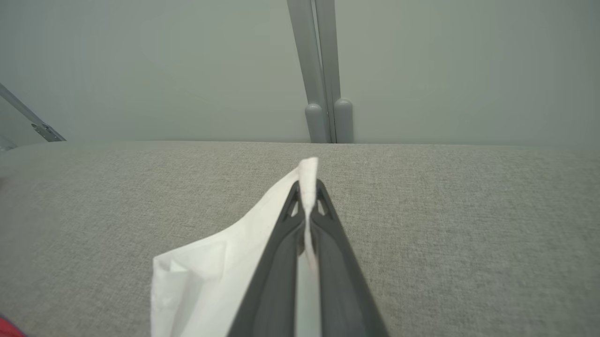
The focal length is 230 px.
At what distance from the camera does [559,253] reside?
128 mm
